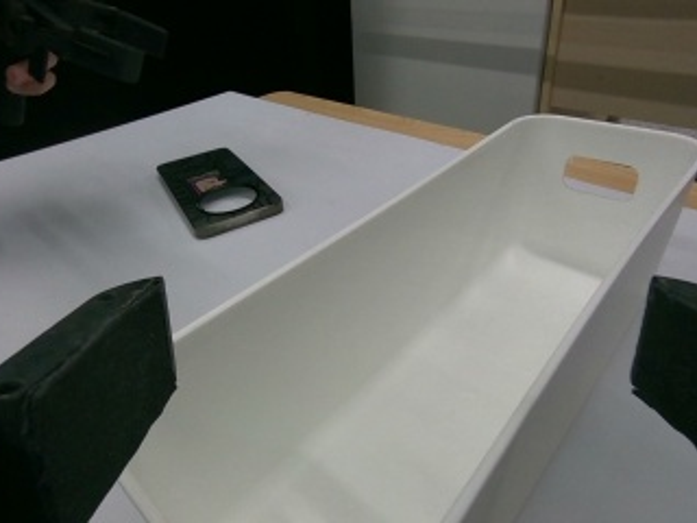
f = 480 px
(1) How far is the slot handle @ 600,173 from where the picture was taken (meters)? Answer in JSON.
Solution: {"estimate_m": 0.460}
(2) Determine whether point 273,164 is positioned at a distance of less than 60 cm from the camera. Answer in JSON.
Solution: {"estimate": true}
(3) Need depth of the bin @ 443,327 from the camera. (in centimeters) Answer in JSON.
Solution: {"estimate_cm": 26.9}
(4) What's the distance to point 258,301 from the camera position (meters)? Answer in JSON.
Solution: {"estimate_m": 0.165}
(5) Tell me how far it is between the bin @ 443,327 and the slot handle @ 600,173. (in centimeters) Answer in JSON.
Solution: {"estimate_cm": 29.9}
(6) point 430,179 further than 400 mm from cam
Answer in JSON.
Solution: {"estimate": false}
